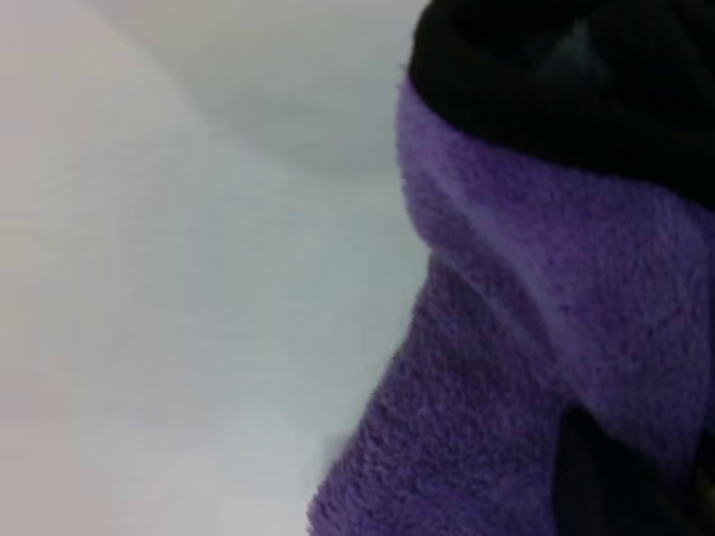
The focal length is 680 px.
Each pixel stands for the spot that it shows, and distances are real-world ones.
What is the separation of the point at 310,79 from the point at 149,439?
89mm

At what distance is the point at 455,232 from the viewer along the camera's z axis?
0.130 meters

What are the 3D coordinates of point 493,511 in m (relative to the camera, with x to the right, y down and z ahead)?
(0.028, 0.047, 0.135)

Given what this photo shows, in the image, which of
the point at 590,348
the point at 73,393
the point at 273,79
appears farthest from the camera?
the point at 73,393

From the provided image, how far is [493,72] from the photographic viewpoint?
0.115 m

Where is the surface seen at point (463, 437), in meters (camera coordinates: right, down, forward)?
(0.022, 0.032, 0.135)

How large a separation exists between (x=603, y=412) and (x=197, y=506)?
94 millimetres

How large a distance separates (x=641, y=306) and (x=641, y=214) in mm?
15

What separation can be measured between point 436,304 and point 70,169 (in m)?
0.086

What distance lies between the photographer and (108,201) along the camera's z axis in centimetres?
15.1

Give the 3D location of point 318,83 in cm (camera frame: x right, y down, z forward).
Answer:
(-0.7, -3.9, 13.7)

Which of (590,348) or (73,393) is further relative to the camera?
(73,393)

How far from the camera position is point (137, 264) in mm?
152

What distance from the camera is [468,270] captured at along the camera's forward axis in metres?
0.133

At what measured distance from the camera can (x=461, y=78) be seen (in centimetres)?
11.6

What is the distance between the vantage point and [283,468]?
0.153 m

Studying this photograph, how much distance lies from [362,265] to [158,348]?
52mm

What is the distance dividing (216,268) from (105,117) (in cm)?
4.1

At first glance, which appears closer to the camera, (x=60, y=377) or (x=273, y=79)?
(x=273, y=79)

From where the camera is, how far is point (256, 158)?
14.2cm

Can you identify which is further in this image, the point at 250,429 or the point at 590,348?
the point at 250,429

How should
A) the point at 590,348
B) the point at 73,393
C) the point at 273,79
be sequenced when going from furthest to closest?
the point at 73,393, the point at 273,79, the point at 590,348

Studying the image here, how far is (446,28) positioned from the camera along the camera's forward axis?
11.9 centimetres
